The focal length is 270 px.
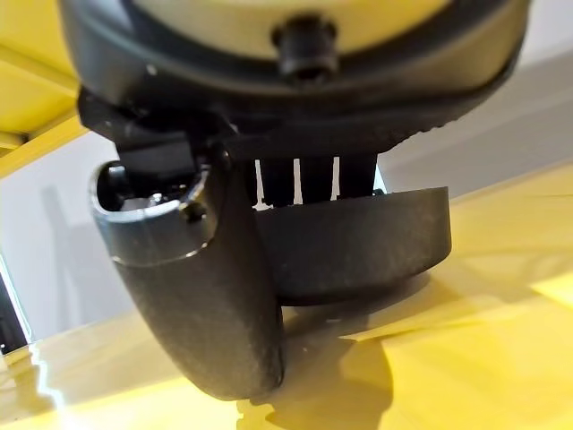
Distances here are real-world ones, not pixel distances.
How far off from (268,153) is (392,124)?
0.03 m

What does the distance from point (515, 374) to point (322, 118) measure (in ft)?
0.26

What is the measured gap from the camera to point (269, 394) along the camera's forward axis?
85 millimetres

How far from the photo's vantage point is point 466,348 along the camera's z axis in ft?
0.27

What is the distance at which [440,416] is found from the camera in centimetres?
6.5

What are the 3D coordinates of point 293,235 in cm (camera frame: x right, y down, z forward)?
(0.2, 0.4, 9.0)

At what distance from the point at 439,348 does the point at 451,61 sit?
81 millimetres

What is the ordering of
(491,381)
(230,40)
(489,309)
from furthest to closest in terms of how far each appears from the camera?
(489,309)
(491,381)
(230,40)

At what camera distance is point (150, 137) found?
56mm

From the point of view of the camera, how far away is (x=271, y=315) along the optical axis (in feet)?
0.24

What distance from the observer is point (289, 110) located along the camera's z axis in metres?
0.06

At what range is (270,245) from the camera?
0.303 feet

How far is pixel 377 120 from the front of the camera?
0.199 feet

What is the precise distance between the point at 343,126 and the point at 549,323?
86 mm

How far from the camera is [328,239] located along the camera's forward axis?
0.09 metres

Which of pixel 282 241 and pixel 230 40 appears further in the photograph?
pixel 282 241

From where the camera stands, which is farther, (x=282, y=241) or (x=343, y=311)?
(x=343, y=311)

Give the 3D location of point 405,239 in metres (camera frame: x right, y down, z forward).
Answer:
(0.039, 0.005, 0.088)

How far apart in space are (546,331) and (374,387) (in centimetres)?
5.3

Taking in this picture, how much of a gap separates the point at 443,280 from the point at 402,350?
49mm

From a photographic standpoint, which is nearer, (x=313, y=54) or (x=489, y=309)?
(x=313, y=54)

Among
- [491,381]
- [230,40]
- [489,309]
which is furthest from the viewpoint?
[489,309]

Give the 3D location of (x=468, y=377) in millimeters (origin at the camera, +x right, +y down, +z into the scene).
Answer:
(49, 41, 72)
